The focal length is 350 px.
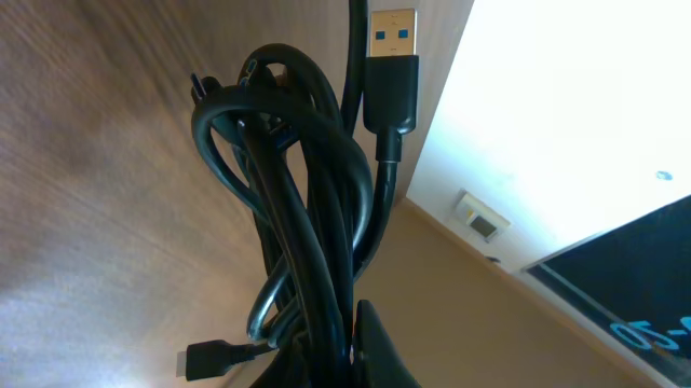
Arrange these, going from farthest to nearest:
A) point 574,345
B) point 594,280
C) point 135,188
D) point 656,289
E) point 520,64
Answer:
point 574,345, point 594,280, point 656,289, point 520,64, point 135,188

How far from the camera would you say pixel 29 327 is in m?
0.236

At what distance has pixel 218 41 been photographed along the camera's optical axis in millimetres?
207

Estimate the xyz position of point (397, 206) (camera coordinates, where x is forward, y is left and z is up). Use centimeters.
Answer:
(106.9, -15.7, -3.6)

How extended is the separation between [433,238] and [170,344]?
768 mm

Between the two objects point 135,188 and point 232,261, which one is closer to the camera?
point 135,188

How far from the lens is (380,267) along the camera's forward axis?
99.1 cm

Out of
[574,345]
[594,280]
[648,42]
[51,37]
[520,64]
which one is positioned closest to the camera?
[51,37]

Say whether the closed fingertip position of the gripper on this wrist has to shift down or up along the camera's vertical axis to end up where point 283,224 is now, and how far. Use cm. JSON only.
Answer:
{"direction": "up", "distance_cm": 2.7}

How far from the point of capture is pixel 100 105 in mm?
176

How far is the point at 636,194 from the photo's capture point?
1.688ft

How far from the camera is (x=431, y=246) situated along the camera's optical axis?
102.1 centimetres

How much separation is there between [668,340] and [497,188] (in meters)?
0.491

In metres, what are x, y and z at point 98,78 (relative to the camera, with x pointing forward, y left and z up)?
(0.167, 0.119, 0.056)

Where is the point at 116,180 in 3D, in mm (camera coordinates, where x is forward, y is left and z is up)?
(213, 141, 9)

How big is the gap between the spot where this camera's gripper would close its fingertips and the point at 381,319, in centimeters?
89.7

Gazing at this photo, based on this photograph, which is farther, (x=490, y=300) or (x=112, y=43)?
(x=490, y=300)

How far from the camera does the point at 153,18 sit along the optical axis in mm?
169

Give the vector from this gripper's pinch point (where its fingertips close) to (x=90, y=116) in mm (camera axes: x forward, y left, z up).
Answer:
(81, 129, 73)

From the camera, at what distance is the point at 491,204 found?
0.792 meters

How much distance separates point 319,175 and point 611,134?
1.755ft

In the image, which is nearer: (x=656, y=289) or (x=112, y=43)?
(x=112, y=43)

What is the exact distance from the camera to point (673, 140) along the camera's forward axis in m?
0.426

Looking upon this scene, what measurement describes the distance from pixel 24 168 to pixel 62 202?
1.25 inches

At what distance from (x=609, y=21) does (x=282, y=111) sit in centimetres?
45.8

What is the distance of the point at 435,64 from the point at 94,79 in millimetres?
458

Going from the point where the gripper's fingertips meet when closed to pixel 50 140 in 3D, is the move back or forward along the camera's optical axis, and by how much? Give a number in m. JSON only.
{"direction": "forward", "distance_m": 0.073}
